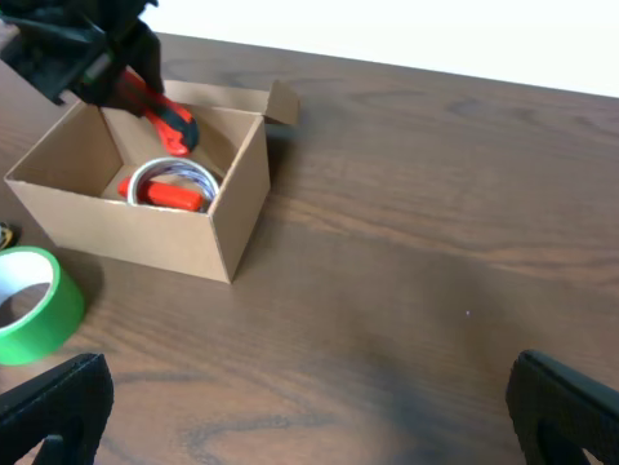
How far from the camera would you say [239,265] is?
0.41 m

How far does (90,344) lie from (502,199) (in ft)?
1.44

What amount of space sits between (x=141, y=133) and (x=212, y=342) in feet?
0.82

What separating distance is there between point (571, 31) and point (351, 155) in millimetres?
348

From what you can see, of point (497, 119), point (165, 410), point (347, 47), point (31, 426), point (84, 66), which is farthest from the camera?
point (347, 47)

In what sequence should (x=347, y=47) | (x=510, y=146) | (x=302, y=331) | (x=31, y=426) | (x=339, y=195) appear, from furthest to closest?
(x=347, y=47)
(x=510, y=146)
(x=339, y=195)
(x=302, y=331)
(x=31, y=426)

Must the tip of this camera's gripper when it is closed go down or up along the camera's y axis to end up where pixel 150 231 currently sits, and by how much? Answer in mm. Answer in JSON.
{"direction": "up", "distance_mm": 35}

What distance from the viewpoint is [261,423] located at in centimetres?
32.1

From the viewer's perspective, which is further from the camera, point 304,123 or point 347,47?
point 347,47

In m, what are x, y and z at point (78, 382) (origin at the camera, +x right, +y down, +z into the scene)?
(-0.048, 0.031, 0.085)

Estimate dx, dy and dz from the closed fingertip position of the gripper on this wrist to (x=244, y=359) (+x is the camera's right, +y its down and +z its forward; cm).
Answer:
(-5.4, 7.3, 25.7)

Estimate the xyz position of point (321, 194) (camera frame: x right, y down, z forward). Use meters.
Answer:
(0.014, -0.043, 0.474)

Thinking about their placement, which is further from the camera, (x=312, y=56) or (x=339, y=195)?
(x=312, y=56)

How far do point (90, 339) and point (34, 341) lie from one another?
0.04 m

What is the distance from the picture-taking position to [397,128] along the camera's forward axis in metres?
0.55

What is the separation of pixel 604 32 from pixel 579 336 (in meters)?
0.42

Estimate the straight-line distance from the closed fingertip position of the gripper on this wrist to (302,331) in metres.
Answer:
0.28

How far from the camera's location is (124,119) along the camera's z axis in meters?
0.45

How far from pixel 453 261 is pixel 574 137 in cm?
27.5

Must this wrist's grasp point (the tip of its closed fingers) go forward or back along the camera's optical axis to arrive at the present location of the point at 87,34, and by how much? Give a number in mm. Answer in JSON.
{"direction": "forward", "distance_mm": 166}

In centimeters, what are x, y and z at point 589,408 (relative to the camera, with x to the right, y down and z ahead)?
(4.5, 2.9, 6.8)

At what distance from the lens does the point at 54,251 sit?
0.42 metres

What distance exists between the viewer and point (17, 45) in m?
0.28

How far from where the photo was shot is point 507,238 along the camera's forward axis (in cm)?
43.2

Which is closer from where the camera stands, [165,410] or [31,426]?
[31,426]

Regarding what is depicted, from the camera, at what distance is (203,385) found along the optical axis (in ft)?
1.11

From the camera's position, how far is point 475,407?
1.075 feet
